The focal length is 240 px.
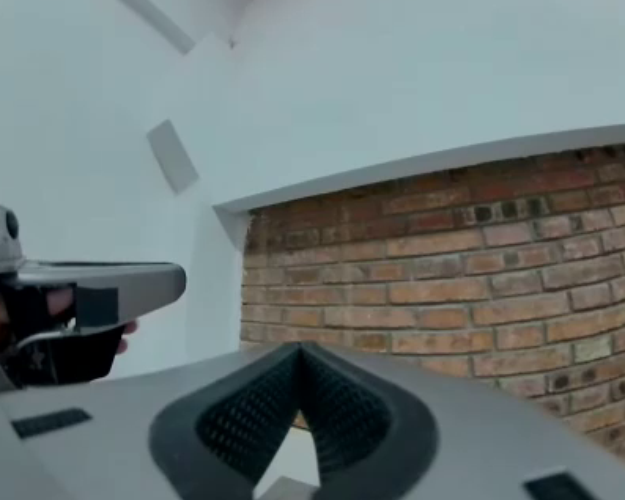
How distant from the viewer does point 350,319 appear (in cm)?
61.1

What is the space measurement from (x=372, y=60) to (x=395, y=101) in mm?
194

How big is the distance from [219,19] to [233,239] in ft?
3.921

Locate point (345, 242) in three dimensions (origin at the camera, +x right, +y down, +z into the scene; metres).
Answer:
(0.093, -0.019, 0.662)

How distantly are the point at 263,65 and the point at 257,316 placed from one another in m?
0.960

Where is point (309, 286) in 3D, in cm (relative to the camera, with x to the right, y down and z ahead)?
(-0.8, 10.6, 68.1)

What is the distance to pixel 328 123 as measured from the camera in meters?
0.583

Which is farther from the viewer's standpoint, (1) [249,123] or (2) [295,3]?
(2) [295,3]

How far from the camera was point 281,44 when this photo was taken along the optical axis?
2.536 ft

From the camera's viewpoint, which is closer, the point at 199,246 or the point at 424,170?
the point at 424,170

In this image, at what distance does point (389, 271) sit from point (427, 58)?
0.581m

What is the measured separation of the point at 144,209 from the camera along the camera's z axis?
644 mm

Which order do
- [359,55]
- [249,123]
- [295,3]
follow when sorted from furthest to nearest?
[295,3] → [249,123] → [359,55]

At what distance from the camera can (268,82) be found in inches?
28.99

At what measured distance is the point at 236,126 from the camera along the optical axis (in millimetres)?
753

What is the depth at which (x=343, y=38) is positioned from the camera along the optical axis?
2.057ft

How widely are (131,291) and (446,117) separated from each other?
0.611 meters

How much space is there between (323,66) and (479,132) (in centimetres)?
52.2

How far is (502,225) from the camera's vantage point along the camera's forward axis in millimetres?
490

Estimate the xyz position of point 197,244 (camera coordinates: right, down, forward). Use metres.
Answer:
(-0.339, -0.012, 0.660)

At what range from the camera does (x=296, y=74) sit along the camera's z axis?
679 millimetres

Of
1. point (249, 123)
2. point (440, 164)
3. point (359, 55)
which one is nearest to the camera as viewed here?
point (440, 164)
